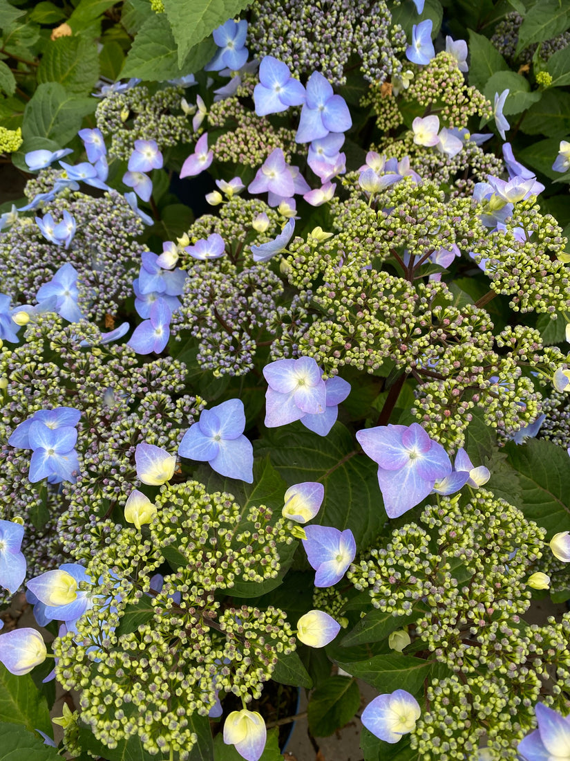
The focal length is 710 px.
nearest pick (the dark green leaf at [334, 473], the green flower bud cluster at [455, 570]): green flower bud cluster
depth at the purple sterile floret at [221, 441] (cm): 32.3
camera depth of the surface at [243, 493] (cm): 32.3
